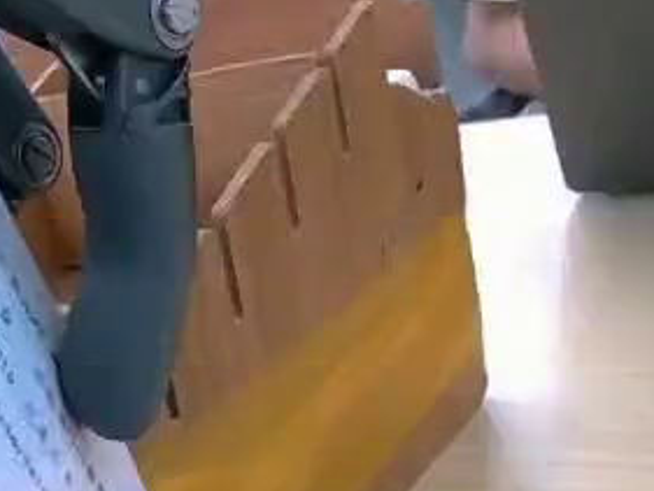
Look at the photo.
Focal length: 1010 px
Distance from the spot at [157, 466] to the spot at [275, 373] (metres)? About 0.038 m, straight-line.
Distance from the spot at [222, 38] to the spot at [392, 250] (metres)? About 0.088 m, straight-line.
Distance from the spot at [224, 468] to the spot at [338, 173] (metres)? About 0.069 m, straight-line.
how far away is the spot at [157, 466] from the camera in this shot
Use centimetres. Roughly 17.7 cm from the viewpoint.
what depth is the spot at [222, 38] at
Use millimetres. 292 mm.
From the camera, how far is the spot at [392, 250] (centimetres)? Its depth is about 24.6 cm.
